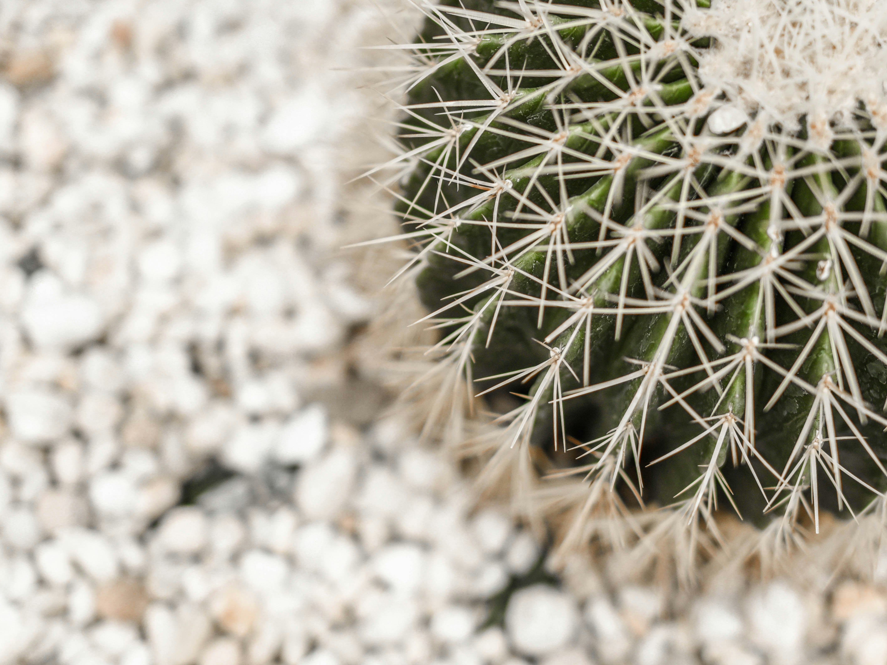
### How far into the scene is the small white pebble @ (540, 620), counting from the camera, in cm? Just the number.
19.6

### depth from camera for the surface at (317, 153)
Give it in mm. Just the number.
238

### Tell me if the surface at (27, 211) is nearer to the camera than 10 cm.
Nope.

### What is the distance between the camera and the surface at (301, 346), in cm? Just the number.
22.0

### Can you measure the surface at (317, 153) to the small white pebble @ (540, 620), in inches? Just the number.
4.6

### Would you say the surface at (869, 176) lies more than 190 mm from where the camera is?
Nope.

